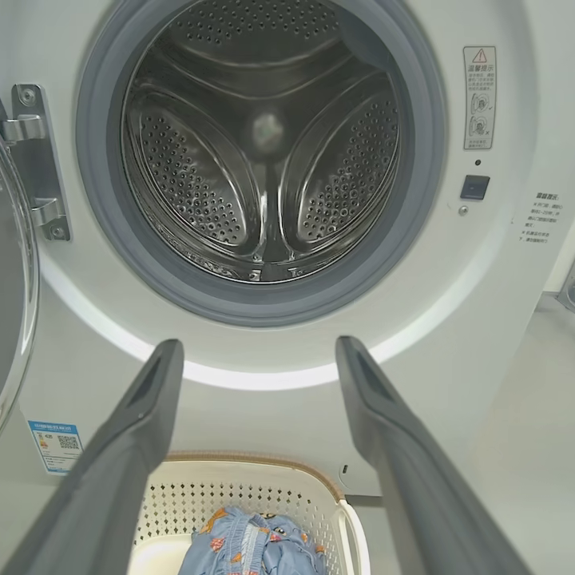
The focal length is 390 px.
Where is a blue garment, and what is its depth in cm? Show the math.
Position in the image: (249, 544)
Endpoints: (192, 540), (311, 540)
Span in pixels = 311 - 192 = 119 px
True span ≈ 14.1 cm
Depth = focal length · true span / span in pixels = 390 · 14.1 / 119 = 46.2 cm
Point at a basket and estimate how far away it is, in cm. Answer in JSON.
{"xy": [200, 481], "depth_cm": 48.1}
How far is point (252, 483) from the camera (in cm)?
48.2
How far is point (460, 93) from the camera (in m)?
0.32
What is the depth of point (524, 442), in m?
0.70
